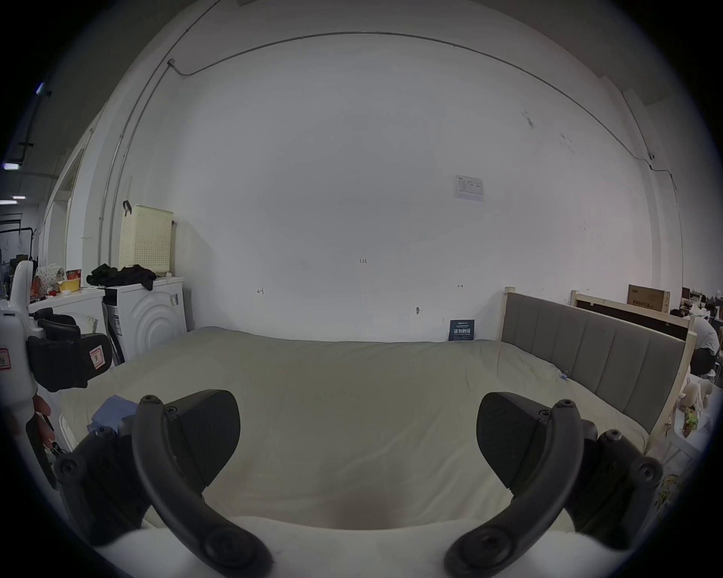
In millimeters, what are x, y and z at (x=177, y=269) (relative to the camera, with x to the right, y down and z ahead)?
(-1420, -150, 1243)

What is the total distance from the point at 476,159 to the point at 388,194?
0.697 metres

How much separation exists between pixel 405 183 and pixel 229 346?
53.54 inches

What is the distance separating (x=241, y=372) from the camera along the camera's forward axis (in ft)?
2.396

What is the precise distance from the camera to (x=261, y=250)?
4.018 feet

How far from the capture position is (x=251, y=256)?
122.9 centimetres

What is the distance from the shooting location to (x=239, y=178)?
1.173 meters

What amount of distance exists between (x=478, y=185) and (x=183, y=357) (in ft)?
6.348

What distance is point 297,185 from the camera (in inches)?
46.52

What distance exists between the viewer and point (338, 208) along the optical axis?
1.197 meters

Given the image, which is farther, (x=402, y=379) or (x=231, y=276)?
(x=231, y=276)

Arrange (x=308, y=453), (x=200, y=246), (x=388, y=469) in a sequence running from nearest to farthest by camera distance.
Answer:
(x=388, y=469)
(x=308, y=453)
(x=200, y=246)

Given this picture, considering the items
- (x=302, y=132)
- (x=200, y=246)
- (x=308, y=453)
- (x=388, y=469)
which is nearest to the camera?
(x=388, y=469)

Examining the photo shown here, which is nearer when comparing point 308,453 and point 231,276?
point 308,453

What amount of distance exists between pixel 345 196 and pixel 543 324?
1283mm

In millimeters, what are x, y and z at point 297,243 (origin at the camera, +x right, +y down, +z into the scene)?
(-383, -275, 1219)

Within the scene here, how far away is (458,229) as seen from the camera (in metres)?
1.200

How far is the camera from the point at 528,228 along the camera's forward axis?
3.881ft

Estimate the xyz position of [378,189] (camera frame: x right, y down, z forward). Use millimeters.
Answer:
(101, -594, 1182)

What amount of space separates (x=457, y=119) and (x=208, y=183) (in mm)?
1855

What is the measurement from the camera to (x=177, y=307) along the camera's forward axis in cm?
107.7

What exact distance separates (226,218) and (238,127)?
2.464 feet

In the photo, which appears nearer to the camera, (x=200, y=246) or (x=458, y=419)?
(x=458, y=419)
